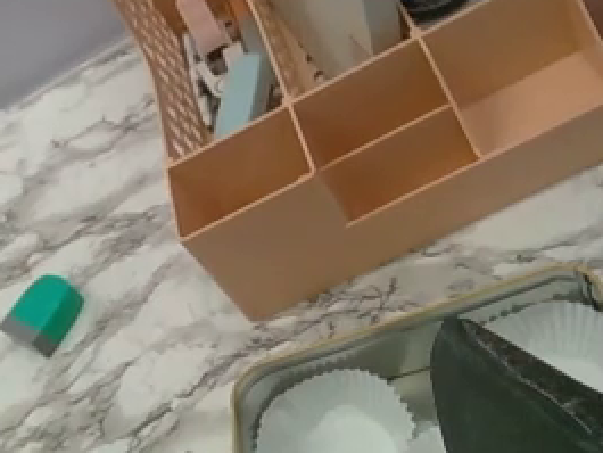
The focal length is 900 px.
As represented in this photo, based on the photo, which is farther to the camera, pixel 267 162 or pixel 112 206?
pixel 112 206

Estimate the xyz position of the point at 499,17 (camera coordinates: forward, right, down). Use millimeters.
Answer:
(503, 107, -115)

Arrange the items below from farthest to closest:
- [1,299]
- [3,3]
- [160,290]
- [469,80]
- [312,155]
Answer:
[3,3]
[1,299]
[160,290]
[469,80]
[312,155]

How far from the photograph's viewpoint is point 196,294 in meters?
0.578

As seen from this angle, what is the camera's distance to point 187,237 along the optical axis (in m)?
0.483

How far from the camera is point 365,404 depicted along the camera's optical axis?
46.2 cm

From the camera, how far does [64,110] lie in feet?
2.571

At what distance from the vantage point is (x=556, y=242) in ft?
1.615

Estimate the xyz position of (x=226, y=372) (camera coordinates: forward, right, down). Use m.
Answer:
(0.530, -0.045, 0.087)

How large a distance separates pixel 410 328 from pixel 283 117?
0.477 feet

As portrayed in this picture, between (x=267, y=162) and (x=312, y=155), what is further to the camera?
(x=267, y=162)

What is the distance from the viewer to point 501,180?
19.84 inches

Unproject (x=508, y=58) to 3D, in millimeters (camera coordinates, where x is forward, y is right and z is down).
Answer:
(524, 117, -96)

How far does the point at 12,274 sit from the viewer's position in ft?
2.204

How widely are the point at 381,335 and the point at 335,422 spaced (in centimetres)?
5.5

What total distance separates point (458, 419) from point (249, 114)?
0.465 m

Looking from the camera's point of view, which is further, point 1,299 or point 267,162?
point 1,299

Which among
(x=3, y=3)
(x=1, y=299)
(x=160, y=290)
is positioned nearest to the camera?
(x=160, y=290)

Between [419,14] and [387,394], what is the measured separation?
0.296m

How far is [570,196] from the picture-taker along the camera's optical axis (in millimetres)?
506

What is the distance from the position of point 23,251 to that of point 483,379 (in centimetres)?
61.1

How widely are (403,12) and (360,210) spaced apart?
0.114 metres

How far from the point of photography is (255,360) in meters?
0.526
